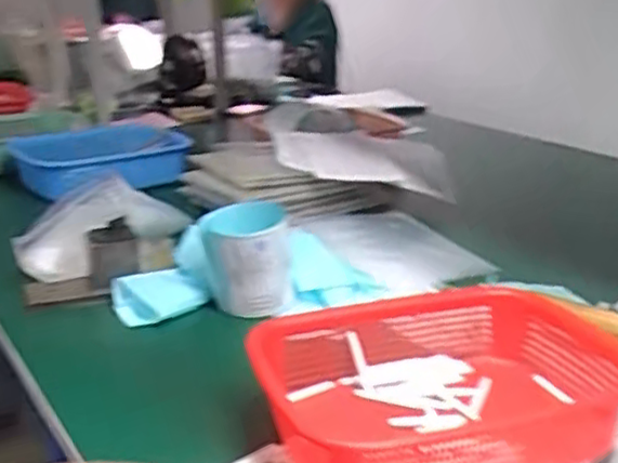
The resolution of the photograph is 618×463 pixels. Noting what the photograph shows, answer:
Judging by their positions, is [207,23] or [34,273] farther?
[207,23]

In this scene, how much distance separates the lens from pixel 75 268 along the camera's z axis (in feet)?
2.768

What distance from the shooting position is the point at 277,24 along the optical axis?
7.444 ft

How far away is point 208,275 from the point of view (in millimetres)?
811

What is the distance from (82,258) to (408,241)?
1.539 ft

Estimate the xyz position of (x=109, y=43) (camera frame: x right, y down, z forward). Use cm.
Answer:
(-51.7, -48.8, 186.3)

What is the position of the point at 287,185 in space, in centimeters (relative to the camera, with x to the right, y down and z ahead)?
(-3.1, -6.6, 103.6)

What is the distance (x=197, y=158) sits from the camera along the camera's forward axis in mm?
1157

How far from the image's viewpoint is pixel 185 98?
5.755 ft

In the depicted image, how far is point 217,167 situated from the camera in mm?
1158

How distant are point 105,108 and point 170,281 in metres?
0.927

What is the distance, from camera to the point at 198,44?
5.777ft

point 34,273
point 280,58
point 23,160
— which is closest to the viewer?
point 34,273

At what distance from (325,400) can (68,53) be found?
5.009 feet

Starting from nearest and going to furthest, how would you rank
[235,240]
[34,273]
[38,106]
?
[235,240]
[34,273]
[38,106]

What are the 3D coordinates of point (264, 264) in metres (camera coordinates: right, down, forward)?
(-0.048, 0.036, 0.773)

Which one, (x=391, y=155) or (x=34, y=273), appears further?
(x=391, y=155)

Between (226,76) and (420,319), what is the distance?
1318mm

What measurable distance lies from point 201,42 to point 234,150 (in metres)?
0.692

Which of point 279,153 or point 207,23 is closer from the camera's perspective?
point 279,153

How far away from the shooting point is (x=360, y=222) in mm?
1090

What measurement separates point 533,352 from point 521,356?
0.012 meters

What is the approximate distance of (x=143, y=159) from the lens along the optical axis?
1207 mm
